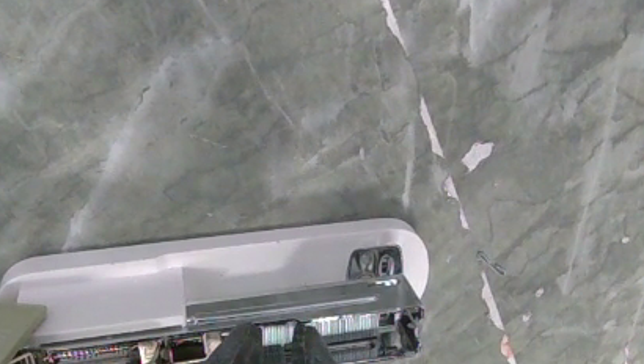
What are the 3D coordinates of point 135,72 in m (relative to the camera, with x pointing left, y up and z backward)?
(0.040, 0.023, -0.146)

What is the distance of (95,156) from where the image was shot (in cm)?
15.2

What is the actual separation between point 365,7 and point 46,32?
0.066 meters

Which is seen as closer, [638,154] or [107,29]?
[107,29]

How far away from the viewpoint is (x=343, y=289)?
0.516 feet

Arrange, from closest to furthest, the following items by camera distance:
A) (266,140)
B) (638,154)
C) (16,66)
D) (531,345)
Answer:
(16,66) → (266,140) → (638,154) → (531,345)

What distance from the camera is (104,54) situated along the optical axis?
0.143 meters

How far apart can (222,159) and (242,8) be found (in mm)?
34

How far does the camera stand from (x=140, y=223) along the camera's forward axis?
0.161 meters

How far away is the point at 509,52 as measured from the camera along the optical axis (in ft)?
0.539

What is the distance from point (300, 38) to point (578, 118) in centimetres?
7.6

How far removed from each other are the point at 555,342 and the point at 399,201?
0.080 metres

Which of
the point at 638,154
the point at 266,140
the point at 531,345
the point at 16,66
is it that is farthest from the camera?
the point at 531,345

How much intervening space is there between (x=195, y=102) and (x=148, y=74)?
0.46 inches

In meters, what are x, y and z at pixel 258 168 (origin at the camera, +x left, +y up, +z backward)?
(0.015, 0.003, -0.163)

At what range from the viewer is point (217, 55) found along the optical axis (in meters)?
0.149

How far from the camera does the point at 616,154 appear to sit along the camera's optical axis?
0.607 ft

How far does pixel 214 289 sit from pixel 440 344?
8.0cm

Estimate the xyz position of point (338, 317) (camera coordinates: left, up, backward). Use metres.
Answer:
(-0.004, -0.031, -0.153)

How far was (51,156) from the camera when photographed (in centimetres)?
14.9

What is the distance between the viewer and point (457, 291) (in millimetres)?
194

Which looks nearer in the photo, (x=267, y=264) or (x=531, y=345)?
(x=267, y=264)
